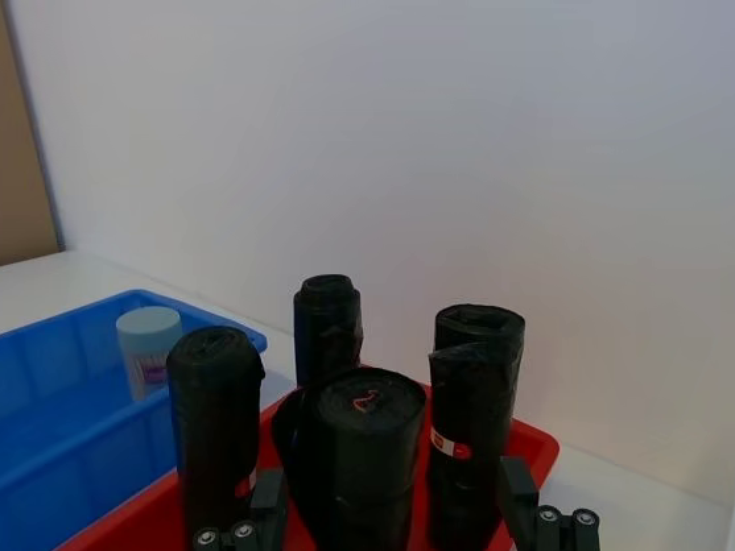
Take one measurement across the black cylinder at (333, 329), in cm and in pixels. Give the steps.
Actual size ≈ 4.1 cm
Endpoints: (294, 331), (361, 328)
Size in the image = √((361 − 294)² + (331 − 328)²) = 67 px
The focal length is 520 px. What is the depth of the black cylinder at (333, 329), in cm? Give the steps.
Depth = focal length × actual size ÷ size in the image = 520 × 4.1 ÷ 67 = 31.8 cm
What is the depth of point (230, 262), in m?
0.605
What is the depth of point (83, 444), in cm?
31.3
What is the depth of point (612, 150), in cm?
34.7
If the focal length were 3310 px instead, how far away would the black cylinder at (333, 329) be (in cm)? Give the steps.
Depth = focal length × actual size ÷ size in the image = 3310 × 4.1 ÷ 67 = 202.6 cm
